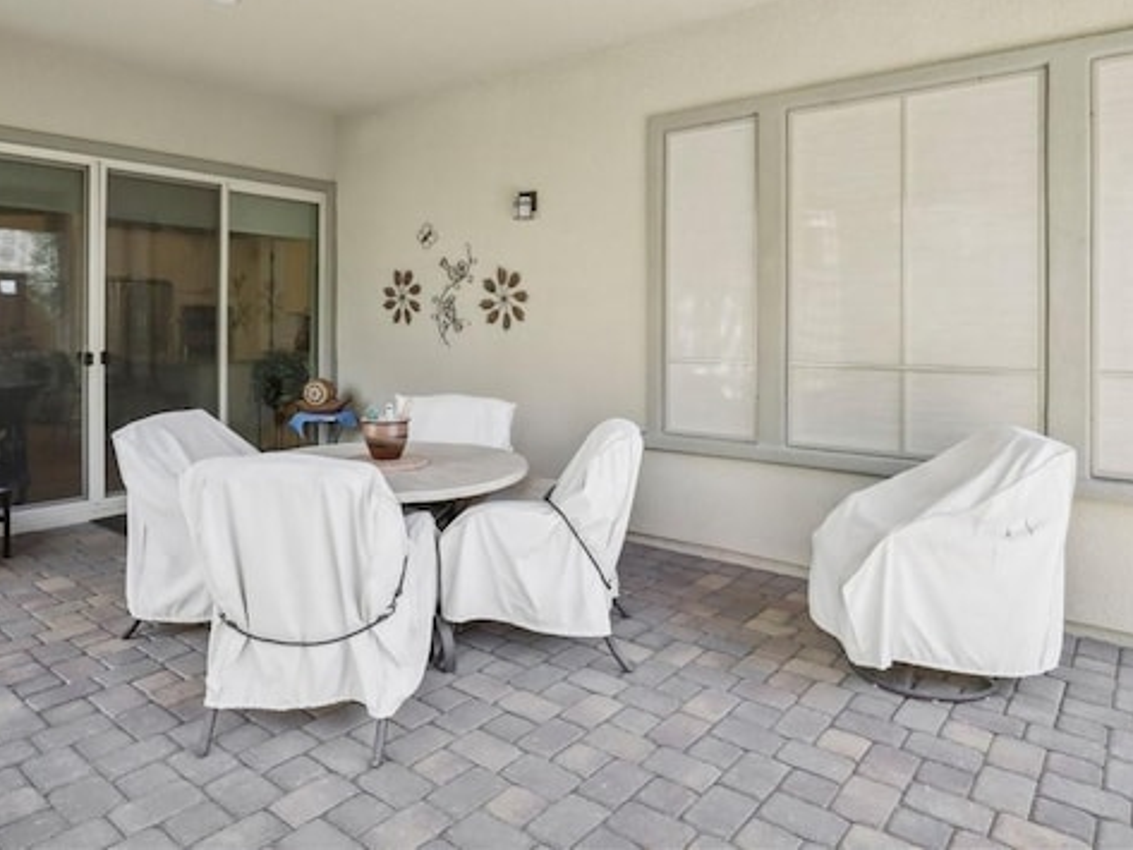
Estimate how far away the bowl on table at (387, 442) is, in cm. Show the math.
Endpoints: (362, 436), (408, 436)
Actual size: about 19.2 cm
Size in pixels = 408 - 362 = 46 px
Focal length: about 810 px
Distance from the camera = focal length * actual size / size in pixels = 810 * 19.2 / 46 = 338.1 cm
